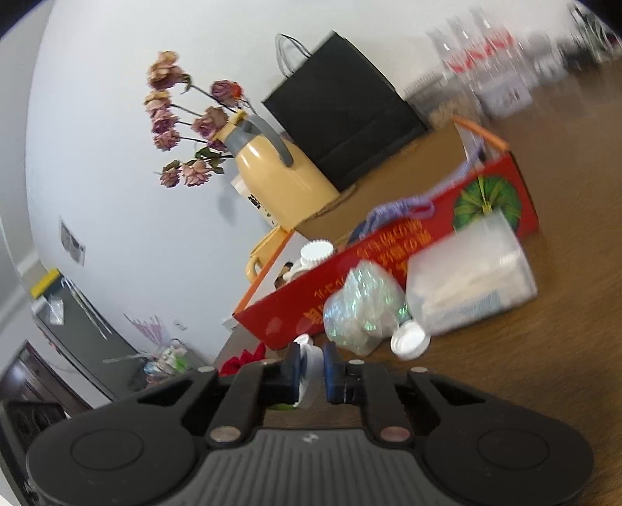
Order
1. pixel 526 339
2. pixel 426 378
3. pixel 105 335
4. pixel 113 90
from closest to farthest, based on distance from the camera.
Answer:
pixel 426 378 < pixel 526 339 < pixel 113 90 < pixel 105 335

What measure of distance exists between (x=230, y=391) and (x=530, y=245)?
0.221 m

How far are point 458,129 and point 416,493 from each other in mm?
415

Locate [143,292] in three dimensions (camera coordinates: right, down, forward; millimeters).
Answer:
(-1021, 68, 1542)

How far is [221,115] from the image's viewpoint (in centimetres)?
54.5

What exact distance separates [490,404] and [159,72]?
628 mm

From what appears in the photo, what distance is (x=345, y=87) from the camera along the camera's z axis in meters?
0.494

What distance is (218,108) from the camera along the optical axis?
0.535 m

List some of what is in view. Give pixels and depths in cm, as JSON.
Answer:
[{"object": "crumpled iridescent plastic bag", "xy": [361, 311], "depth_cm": 19.7}, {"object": "translucent rectangular plastic container", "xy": [472, 278], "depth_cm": 15.4}]

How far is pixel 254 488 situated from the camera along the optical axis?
3.9cm

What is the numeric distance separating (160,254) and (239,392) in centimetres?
137.0

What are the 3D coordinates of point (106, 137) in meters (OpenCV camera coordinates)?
(-0.873, -0.610, 0.887)

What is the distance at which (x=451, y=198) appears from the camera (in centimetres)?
18.2

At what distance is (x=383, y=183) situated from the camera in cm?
41.0

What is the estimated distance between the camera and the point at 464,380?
14.6 cm

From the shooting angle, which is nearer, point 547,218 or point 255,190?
point 547,218

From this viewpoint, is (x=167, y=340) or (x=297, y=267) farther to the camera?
(x=167, y=340)

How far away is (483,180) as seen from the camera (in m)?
0.167
